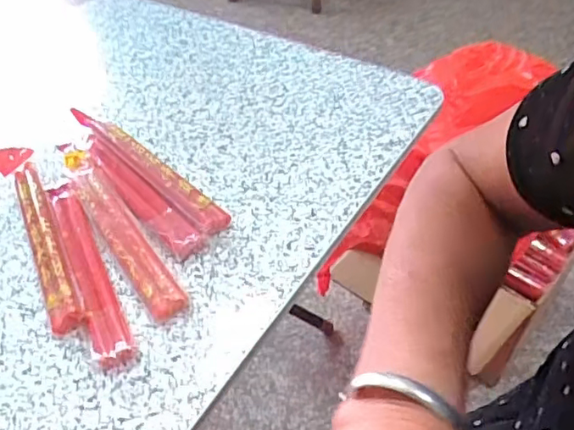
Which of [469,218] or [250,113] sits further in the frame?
[250,113]

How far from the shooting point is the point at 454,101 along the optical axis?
1023 millimetres

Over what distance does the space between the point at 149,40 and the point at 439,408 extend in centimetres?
81.0

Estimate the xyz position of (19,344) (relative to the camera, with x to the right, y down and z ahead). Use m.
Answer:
(-0.267, 0.129, 0.563)

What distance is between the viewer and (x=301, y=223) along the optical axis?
25.86 inches

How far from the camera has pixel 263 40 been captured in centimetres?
91.3

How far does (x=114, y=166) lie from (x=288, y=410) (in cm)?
66.6

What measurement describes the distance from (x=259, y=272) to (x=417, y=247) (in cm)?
29.5

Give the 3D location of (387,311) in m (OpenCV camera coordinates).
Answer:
(0.056, 0.054, 0.322)

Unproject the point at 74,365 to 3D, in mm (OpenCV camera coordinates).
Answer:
(-205, 145, 544)

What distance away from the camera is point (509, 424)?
0.422m

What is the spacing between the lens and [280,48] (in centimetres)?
89.3

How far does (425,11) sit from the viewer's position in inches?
78.11

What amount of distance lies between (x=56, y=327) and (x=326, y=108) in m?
0.448

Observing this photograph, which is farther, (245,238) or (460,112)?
(460,112)

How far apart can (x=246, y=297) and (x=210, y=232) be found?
91 mm

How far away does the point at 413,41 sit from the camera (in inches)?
78.25

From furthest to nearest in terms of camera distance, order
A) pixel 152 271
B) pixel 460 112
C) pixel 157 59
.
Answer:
pixel 460 112
pixel 157 59
pixel 152 271

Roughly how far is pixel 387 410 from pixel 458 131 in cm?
83.5

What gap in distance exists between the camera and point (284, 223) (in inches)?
25.91

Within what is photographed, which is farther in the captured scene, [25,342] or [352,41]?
[352,41]

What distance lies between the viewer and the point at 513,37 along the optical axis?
78.84 inches

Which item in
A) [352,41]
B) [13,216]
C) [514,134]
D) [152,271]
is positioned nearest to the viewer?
[514,134]
